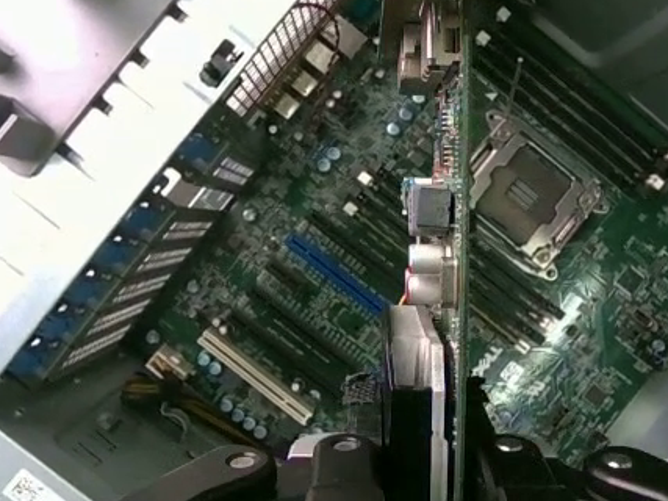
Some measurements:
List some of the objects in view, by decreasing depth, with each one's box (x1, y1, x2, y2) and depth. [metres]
round metal object: [604, 452, 632, 470], 0.106 m
round metal object: [228, 454, 257, 470], 0.104 m

